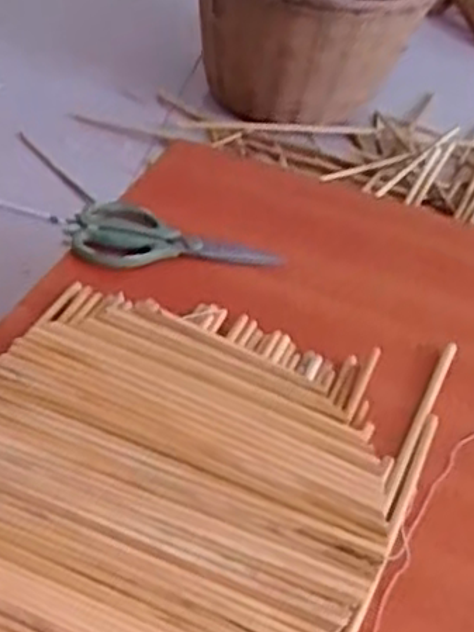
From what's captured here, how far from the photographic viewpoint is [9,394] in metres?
0.700

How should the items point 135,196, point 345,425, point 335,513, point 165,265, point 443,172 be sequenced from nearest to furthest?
point 335,513 → point 345,425 → point 165,265 → point 135,196 → point 443,172

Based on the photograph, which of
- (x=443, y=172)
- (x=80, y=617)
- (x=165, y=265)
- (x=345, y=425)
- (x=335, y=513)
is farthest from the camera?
(x=443, y=172)

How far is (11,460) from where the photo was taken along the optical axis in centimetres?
64.3

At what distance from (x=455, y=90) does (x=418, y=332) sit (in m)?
1.230

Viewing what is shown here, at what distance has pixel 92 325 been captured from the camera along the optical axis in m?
0.762

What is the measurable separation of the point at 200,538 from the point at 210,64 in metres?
1.384

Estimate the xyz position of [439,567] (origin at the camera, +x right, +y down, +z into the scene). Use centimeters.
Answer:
(14.8, 18.4, 64.1)

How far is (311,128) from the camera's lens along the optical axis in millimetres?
1708

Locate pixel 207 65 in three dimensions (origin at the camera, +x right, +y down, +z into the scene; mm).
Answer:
(-62, -479, 1843)

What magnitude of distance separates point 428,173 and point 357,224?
0.608 m

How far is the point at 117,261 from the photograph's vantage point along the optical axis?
0.900 meters

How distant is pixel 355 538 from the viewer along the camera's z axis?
63.1 cm

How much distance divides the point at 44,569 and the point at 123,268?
39.0 centimetres

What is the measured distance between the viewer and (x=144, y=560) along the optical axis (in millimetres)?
589

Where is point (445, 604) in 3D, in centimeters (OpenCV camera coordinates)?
(14.8, 20.4, 61.9)

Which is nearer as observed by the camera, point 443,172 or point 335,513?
point 335,513

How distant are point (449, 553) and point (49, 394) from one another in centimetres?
33.0

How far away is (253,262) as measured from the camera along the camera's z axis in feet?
3.024

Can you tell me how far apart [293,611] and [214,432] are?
166 mm

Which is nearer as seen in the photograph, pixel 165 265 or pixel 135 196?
pixel 165 265

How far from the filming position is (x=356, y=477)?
68.3 centimetres

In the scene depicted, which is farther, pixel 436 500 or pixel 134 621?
pixel 436 500
